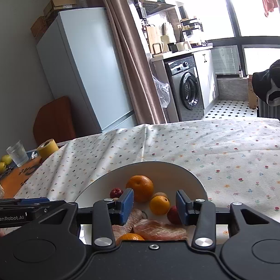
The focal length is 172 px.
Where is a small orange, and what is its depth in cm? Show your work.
Pixel: (159, 205)
Opposite edges: (148, 205), (170, 205)
Size in the image = 170 - 148 = 22 px
Real size ≈ 2.9 cm
Distance = focal length · real size / size in the image = 172 · 2.9 / 22 = 22.7 cm
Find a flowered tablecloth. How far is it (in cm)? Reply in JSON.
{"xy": [241, 156], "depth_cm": 29.2}
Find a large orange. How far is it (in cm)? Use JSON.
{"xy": [140, 188], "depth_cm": 24.7}
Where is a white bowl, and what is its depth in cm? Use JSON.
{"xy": [186, 174], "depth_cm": 24.4}
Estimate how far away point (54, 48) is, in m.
0.87
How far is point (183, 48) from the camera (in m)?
1.69
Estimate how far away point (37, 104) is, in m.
1.14
